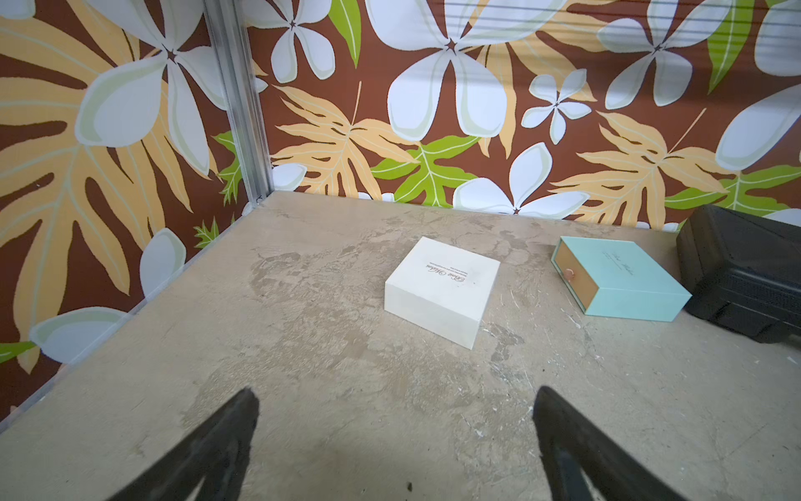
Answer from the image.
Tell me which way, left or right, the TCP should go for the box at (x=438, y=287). right
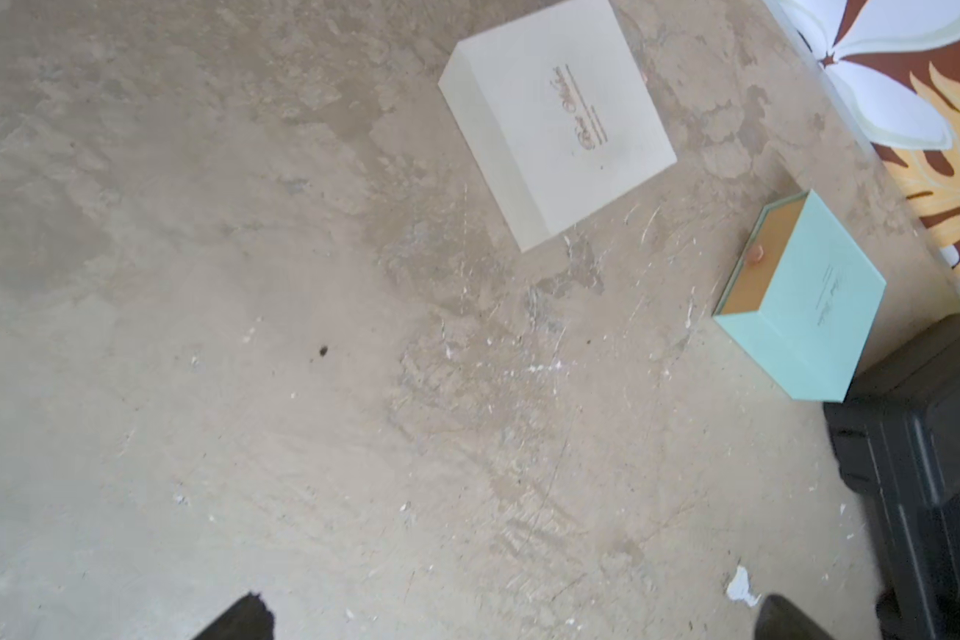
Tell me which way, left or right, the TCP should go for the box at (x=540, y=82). right
